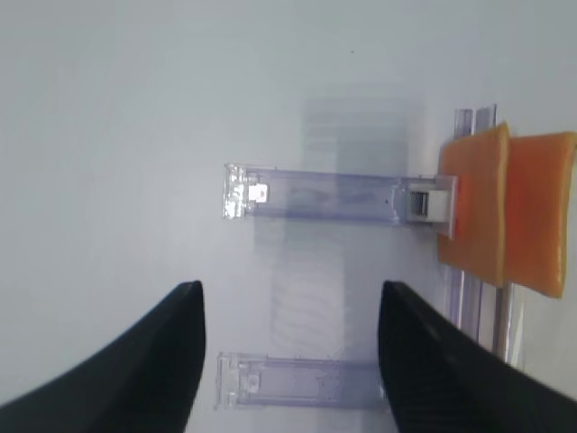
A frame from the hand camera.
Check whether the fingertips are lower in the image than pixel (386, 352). No.
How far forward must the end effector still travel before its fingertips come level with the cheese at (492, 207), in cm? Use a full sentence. Counting only the direction the gripper points, the cheese at (492, 207) is ahead of the jaw tips by 11.1 centimeters.
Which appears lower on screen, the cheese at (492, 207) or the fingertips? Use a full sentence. The fingertips are lower in the image.
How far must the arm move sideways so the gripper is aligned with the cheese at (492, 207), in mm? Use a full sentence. The side-to-side move that centers the gripper on the cheese at (492, 207) is 106 millimeters to the right.
